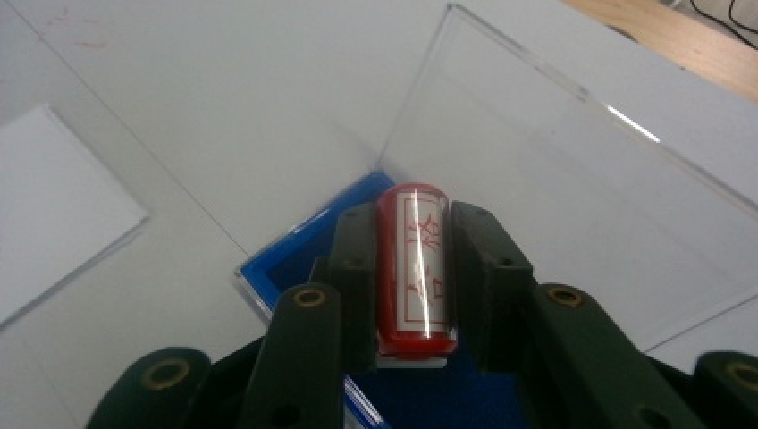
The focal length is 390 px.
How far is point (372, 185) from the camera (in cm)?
19.2
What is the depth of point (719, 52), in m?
0.314
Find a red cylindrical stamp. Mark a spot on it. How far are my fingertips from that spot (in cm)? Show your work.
Where the fingertips would meet: pixel (409, 236), depth ≈ 11.2 cm
Red cylindrical stamp: pixel (417, 336), depth ≈ 8.2 cm
Forward = object depth − fingertip depth = 8.2 − 11.2 = -3.0 cm
Right of the fingertips ≈ -0.1 cm
Down from the fingertips ≈ 2.0 cm
Straight-line distance = √(forward² + right² + down²) = √((-3.0)² + (-0.1)² + 2.0²) = 3.6 cm
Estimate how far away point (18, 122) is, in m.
0.217
